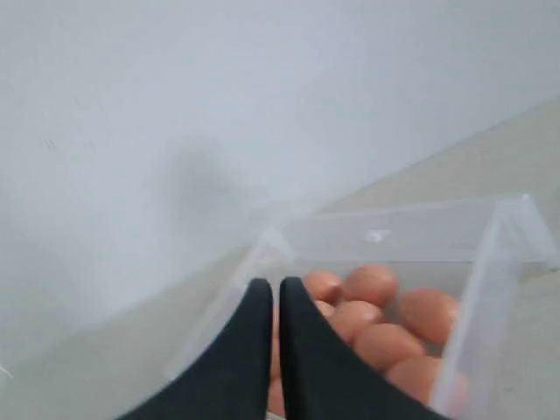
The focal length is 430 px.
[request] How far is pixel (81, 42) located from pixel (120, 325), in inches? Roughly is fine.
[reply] 19 in
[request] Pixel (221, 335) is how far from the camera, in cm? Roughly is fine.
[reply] 9 cm
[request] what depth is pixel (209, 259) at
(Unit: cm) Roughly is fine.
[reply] 80 cm
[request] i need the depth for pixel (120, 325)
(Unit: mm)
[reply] 792 mm
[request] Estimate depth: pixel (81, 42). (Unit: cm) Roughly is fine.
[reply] 64 cm
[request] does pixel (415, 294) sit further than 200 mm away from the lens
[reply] yes
